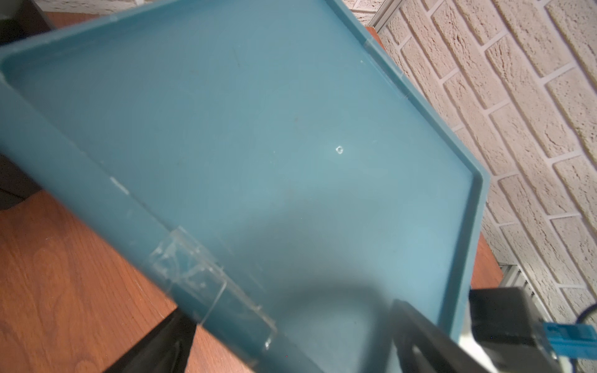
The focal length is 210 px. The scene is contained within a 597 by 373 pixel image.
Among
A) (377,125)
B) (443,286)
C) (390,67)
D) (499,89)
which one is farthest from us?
(499,89)

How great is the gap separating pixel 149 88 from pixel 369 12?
2.209 ft

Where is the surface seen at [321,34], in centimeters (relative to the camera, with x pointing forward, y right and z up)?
(15.1, 1.9, 10.4)

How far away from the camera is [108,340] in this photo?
0.220m

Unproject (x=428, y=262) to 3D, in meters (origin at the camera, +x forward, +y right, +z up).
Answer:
(0.121, 0.077, -0.040)

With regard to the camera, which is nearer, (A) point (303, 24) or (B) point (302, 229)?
(B) point (302, 229)

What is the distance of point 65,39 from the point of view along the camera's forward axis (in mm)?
78

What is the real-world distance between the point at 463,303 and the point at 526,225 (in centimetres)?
57.9

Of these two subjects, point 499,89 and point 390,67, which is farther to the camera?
point 499,89

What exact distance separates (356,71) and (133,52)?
135mm

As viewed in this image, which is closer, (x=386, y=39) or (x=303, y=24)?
(x=303, y=24)

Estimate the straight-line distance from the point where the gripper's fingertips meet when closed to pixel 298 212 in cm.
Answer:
4.0

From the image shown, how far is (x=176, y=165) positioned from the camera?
84 millimetres

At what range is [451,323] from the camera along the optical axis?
0.353 ft

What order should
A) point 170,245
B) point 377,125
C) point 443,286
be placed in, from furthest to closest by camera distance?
point 377,125 > point 443,286 > point 170,245

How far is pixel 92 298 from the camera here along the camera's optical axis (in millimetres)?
224

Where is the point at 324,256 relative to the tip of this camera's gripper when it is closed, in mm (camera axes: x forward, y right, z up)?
(3, 13, 20)

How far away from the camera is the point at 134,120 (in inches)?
3.24

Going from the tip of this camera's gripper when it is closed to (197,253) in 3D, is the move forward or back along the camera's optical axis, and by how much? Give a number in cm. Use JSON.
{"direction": "back", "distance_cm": 2.5}

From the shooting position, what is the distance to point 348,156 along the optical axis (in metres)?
0.124

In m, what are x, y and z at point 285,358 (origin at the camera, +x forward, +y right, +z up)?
(0.071, -0.003, -0.054)

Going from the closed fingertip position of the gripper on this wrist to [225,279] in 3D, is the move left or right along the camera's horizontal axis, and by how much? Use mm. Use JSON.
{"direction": "left", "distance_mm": 24}

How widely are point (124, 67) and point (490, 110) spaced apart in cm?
65.5

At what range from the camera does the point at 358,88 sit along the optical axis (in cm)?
15.0

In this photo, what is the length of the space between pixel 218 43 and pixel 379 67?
0.404ft

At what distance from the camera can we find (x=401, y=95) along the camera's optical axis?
16.6 centimetres

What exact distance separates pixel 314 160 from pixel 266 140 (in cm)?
2.8
